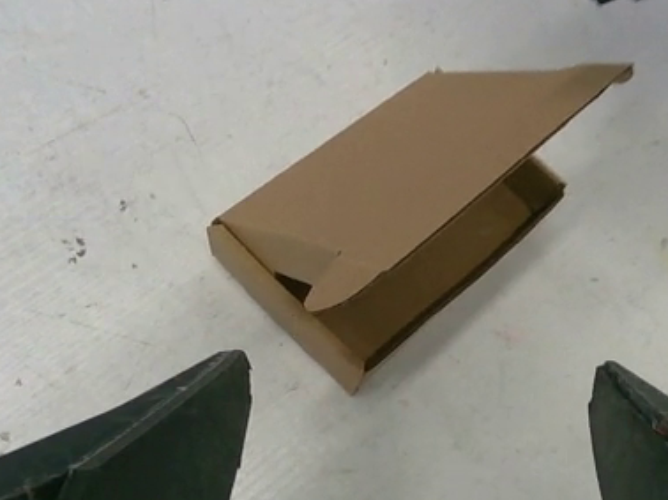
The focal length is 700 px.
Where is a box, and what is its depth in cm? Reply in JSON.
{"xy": [356, 242], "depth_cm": 20.7}
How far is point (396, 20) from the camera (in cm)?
36.1
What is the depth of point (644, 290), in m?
0.33
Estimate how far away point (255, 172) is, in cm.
30.5
